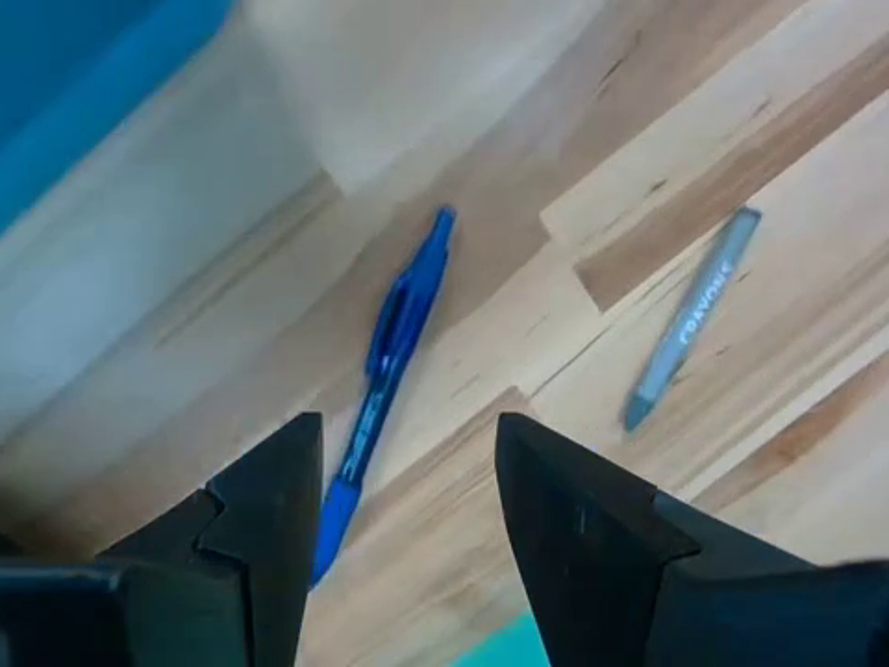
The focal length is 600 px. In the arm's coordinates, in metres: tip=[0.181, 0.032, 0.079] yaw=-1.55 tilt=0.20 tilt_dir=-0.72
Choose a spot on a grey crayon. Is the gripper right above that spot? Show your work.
Grey crayon: pixel (721, 265)
Spot straight below the gripper: (357, 339)
Error right in the picture: about 0.131 m
Error up in the picture: about 0.024 m
Picture right, in the arm's axes = (cos(yaw), sin(yaw)) = (cos(-1.55), sin(-1.55)) = (0.021, -1.000)
Picture up, in the arm's axes = (-sin(yaw), cos(yaw)) = (1.000, 0.021)
Move = error right * picture right + error up * picture up = 0.131 * (0.021, -1.000) + 0.024 * (1.000, 0.021) = (0.027, -0.130) m
Goal = tip + move = (0.181, 0.032) + (0.027, -0.130) = (0.208, -0.098) m
Length of the move = sqrt(0.027^2 + (-0.130)^2) = 0.133 m
Lined up (within 0.02 m)? 0.133 >= 0.02, so no
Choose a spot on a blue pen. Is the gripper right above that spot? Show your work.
Blue pen: pixel (417, 286)
Spot straight below the gripper: (357, 339)
Error right in the picture: about 0.019 m
Error up in the picture: about 0.019 m
Picture right, in the arm's axes = (cos(yaw), sin(yaw)) = (cos(-1.55), sin(-1.55)) = (0.021, -1.000)
Picture up, in the arm's axes = (-sin(yaw), cos(yaw)) = (1.000, 0.021)
Move = error right * picture right + error up * picture up = 0.019 * (0.021, -1.000) + 0.019 * (1.000, 0.021) = (0.019, -0.019) m
Goal = tip + move = (0.181, 0.032) + (0.019, -0.019) = (0.200, 0.013) m
Length of the move = sqrt(0.019^2 + (-0.019)^2) = 0.027 m
Lined up (within 0.02 m)? 0.027 >= 0.02, so no
